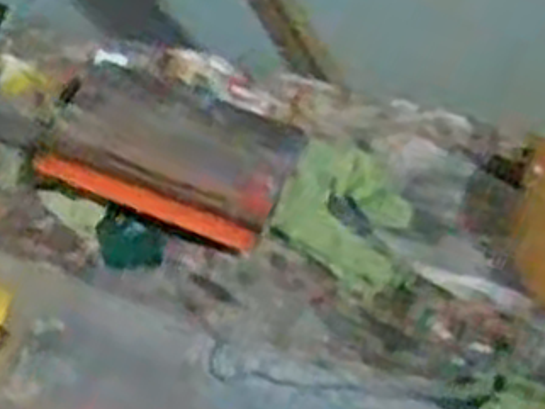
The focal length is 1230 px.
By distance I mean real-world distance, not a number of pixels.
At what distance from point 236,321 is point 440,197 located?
0.16m

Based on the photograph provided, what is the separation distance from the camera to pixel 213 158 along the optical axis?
703mm

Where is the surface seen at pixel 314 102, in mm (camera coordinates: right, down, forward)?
(26, -65, 790)

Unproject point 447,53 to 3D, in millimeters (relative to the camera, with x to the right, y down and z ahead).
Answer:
(170, -150, 1249)

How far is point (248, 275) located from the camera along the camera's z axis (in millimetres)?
685

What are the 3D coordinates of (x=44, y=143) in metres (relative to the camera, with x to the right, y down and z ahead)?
(-0.130, -0.035, 0.697)

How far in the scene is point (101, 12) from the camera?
3.946 ft

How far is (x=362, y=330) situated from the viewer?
66.0cm

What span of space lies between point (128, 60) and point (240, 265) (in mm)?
200

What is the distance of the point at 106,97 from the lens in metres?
0.71

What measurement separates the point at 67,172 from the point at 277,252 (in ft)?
0.41

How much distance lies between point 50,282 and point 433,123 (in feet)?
0.94

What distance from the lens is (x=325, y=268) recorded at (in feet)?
2.27

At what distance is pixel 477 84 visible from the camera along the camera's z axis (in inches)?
50.09

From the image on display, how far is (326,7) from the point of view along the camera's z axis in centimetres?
123.1

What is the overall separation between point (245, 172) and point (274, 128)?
4.4cm

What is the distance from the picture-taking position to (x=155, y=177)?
690 mm

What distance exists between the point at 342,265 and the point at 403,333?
0.05 m
